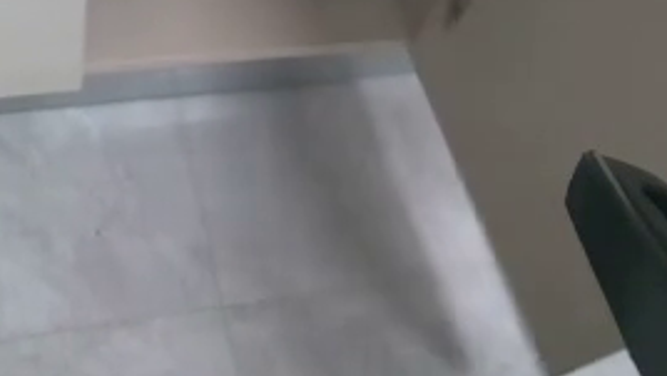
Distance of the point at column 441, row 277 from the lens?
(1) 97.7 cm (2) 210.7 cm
1
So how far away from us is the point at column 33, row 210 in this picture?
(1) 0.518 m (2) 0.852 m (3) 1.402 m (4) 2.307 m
2
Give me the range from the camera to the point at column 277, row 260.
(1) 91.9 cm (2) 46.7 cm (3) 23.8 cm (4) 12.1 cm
1
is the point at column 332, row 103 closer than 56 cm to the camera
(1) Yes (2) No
2
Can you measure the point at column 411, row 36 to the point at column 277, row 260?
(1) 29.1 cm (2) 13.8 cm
1
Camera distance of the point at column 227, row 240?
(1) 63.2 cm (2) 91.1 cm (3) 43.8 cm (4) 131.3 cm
2
